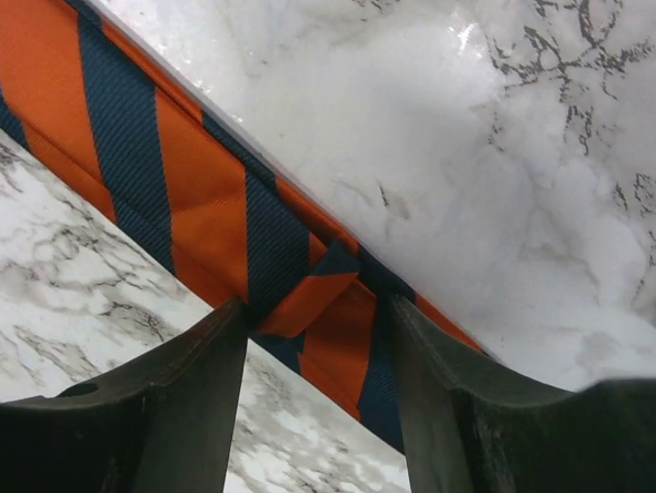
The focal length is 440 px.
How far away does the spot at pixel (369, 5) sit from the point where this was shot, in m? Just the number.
0.111
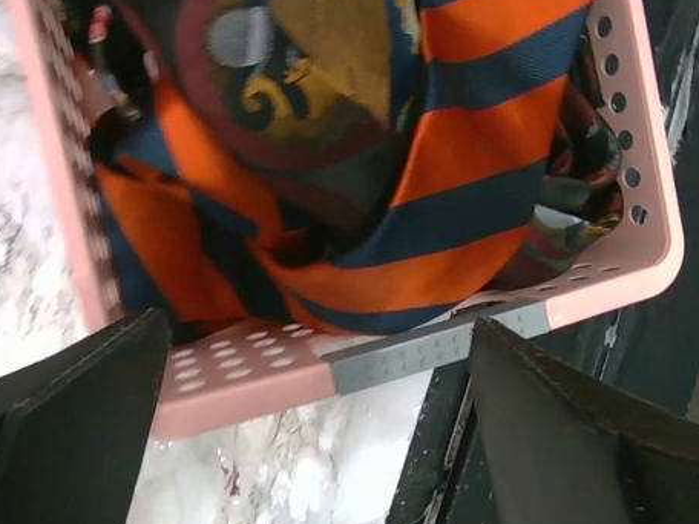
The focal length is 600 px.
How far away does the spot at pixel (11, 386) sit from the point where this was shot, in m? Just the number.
0.087
